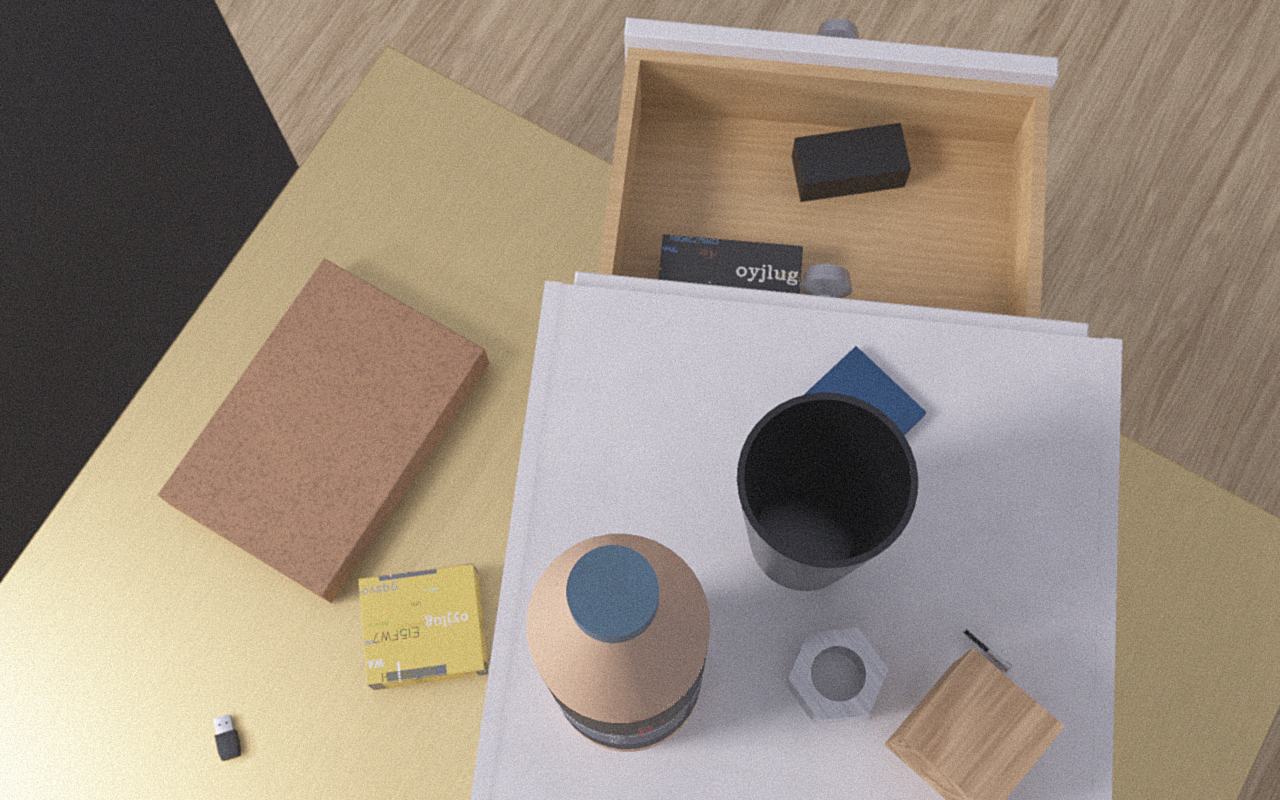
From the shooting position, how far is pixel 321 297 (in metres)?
1.20

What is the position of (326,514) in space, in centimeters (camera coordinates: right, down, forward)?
(-23.4, 8.6, 114.3)

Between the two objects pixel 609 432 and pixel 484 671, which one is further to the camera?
pixel 484 671

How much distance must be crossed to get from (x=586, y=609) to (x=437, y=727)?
675mm

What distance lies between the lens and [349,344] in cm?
118.4

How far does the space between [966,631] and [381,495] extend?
56.7cm

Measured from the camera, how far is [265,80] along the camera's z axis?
2.34m

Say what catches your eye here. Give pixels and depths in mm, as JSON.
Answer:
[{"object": "box", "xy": [422, 627], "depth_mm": 1123}]

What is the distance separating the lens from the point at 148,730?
113.1 cm

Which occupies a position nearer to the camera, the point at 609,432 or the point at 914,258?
the point at 609,432

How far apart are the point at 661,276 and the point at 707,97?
126mm

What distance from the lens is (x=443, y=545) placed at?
3.838 feet

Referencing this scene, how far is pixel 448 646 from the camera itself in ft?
3.67

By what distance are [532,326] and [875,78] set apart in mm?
407

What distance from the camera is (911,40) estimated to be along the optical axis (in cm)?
234.7

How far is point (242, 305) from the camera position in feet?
4.04

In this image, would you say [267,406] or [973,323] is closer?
[973,323]

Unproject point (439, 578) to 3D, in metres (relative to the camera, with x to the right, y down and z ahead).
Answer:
(-0.149, 0.132, 1.134)
